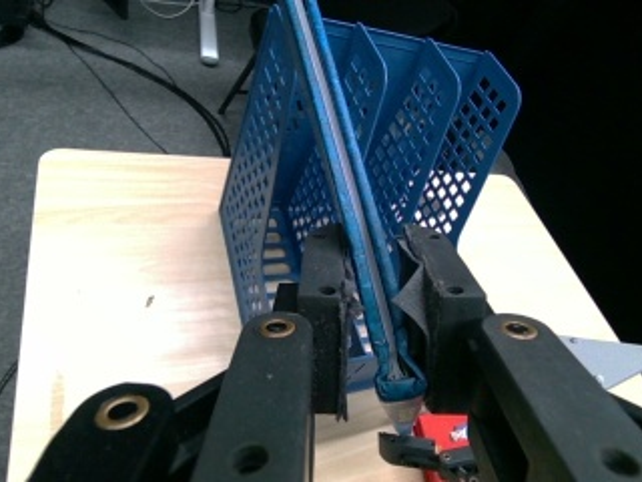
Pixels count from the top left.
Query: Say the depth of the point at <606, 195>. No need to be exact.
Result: Around 140 cm
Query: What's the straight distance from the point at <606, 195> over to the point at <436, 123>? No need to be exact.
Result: Around 128 cm
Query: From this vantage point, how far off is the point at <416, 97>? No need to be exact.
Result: Around 45 cm
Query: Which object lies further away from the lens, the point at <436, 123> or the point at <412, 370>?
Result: The point at <436, 123>
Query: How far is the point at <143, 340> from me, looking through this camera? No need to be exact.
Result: Around 44 cm
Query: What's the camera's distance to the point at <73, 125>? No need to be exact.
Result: Around 132 cm
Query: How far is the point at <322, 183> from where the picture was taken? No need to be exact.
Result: Around 48 cm
